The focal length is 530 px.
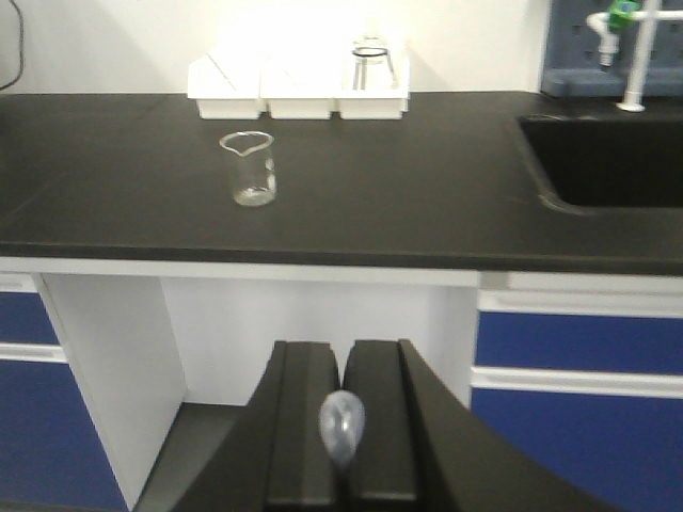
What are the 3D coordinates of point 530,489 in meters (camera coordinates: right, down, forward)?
(0.025, 0.033, 0.069)

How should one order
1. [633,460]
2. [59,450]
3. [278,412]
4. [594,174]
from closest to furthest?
[278,412]
[633,460]
[59,450]
[594,174]

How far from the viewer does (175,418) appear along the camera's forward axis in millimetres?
1358

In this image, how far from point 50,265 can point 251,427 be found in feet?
2.552

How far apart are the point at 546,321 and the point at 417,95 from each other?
0.725 meters

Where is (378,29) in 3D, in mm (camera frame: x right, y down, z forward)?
(85, -492, 1238)

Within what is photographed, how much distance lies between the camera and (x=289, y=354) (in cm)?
11.2

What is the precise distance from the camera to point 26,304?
0.819m

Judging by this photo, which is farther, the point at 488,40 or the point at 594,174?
the point at 488,40

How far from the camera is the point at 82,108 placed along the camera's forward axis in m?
1.276

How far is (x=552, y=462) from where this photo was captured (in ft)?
2.822

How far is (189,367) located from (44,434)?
0.386m

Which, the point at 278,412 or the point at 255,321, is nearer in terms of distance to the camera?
the point at 278,412

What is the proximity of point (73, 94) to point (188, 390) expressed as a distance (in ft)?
2.713

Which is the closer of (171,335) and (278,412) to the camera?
(278,412)

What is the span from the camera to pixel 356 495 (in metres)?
0.078

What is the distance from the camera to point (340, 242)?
0.709m

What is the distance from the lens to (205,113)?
1.163 metres

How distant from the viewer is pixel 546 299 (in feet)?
2.327

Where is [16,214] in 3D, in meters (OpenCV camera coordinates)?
(-0.496, -0.037, 0.811)

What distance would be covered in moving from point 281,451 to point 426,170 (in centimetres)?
84.6

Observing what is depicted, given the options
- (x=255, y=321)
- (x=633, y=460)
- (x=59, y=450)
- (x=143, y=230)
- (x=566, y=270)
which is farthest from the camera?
(x=255, y=321)

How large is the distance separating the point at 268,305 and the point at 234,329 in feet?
0.385
